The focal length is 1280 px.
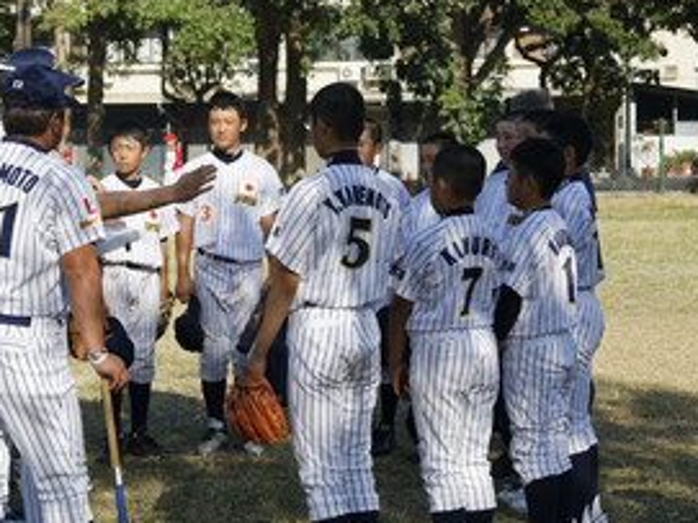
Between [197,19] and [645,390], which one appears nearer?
[645,390]

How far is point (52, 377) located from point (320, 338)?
1.10 meters

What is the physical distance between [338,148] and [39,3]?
3445 centimetres

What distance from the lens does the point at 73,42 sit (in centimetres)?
4301

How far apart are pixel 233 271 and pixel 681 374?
4.61m

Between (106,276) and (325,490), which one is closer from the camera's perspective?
(325,490)

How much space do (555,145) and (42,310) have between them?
2374 millimetres

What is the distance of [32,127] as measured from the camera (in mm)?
5114

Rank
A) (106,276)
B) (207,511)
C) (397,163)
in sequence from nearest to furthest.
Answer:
(207,511), (106,276), (397,163)

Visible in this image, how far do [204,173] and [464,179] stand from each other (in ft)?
3.72

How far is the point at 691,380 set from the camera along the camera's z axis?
35.6 ft

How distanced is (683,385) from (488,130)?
26.0 meters

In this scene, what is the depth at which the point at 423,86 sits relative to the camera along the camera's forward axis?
1278 inches

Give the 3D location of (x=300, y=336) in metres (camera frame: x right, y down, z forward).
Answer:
(-0.20, 0.31, 5.39)

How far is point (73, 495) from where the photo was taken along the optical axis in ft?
16.7

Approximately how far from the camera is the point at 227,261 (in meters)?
8.32

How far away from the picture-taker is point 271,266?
5.39 m

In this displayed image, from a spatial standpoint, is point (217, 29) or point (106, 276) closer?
point (106, 276)

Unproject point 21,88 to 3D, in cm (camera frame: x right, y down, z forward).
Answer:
(-129, -68, 504)

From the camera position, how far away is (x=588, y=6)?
32.1m

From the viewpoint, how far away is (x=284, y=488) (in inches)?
297

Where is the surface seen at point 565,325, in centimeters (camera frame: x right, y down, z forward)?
(100, 30, 595)

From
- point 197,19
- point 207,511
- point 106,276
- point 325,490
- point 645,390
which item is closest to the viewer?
point 325,490
